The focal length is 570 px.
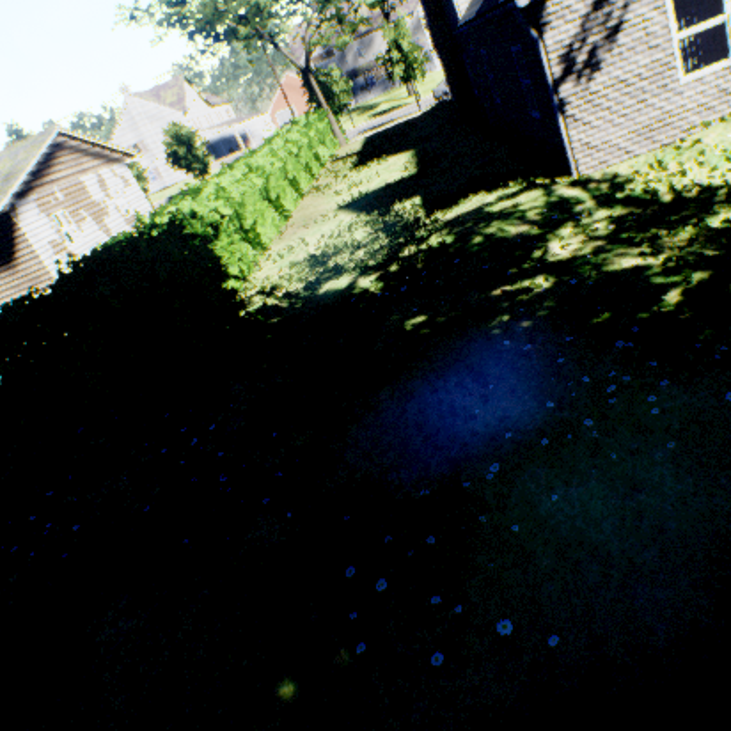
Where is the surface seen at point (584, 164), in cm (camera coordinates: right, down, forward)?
(421, -386, 1034)

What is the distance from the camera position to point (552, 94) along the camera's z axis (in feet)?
32.2

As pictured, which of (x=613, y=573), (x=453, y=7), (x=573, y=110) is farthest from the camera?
(x=453, y=7)

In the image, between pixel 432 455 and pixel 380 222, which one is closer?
pixel 432 455

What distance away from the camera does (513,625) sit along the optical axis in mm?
3751

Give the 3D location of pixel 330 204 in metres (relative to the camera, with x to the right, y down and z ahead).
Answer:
(-1.14, -5.55, 19.17)

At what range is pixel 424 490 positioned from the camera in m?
4.99

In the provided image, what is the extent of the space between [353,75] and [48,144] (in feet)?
170

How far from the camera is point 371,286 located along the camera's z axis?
9.95m

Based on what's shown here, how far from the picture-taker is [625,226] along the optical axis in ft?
26.4

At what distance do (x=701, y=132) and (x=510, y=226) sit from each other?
3743 mm

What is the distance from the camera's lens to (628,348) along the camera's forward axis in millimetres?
5620

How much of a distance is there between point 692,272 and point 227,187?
13183 mm

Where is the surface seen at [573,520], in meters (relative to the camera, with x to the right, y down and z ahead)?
(1.54, 1.12, 4.20)

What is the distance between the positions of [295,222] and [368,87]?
2279 inches

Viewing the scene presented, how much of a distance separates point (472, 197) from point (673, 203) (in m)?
5.02

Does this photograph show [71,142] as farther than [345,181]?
Yes

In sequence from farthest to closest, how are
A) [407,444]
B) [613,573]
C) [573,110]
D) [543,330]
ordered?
[573,110]
[543,330]
[407,444]
[613,573]

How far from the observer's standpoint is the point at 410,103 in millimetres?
54891

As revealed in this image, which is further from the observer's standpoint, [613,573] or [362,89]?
[362,89]

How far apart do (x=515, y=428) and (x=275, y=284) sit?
8.63 meters

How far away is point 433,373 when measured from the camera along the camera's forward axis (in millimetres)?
6799

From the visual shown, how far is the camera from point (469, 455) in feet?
17.4
